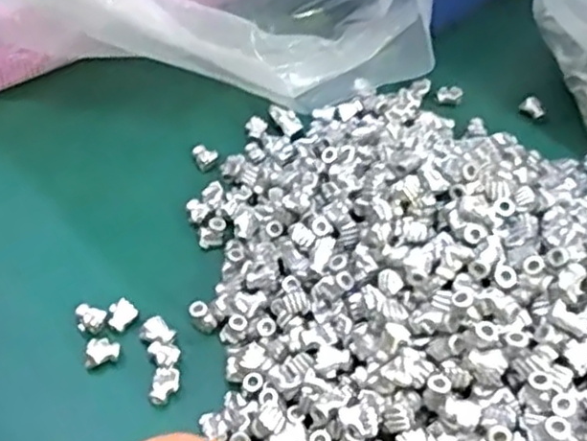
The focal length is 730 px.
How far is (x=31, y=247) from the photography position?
1.365 ft

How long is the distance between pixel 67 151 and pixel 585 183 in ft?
1.085

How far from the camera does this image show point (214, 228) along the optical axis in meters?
0.423

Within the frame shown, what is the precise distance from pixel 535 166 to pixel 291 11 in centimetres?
20.8

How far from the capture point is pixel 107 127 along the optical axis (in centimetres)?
49.0

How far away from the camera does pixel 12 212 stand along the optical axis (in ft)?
1.420

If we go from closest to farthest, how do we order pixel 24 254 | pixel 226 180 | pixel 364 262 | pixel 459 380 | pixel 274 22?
pixel 459 380 → pixel 364 262 → pixel 24 254 → pixel 226 180 → pixel 274 22

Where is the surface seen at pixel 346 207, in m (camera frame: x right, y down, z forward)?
(0.028, -0.007, 0.397)

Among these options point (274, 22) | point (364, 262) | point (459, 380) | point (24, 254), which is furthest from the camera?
point (274, 22)

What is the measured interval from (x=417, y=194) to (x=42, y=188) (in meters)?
0.233

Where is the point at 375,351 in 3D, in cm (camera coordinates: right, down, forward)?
(3.8, 6.0, 33.7)

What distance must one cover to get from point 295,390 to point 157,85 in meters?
0.265

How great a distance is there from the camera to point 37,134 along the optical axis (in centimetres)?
48.1

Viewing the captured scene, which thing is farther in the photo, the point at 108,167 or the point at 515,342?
the point at 108,167

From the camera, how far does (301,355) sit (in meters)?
0.357

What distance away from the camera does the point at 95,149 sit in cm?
47.6

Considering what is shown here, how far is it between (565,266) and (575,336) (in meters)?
0.033

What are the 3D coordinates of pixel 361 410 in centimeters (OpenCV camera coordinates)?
(3.0, 8.3, 32.2)

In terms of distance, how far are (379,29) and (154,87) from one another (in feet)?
0.542

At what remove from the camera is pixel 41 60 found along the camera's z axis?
1.649ft

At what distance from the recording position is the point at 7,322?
0.383 m

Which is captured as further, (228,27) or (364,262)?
(228,27)

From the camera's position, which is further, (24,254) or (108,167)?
(108,167)
